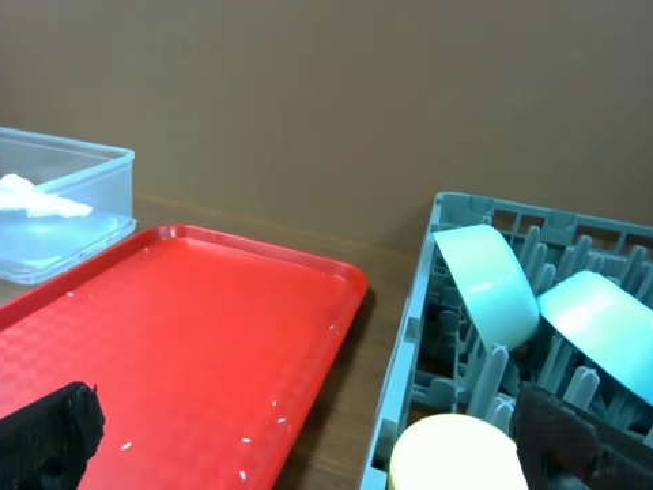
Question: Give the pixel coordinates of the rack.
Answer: 414,339

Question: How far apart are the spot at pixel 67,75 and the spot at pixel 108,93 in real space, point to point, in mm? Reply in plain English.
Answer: 84mm

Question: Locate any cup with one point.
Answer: 452,456

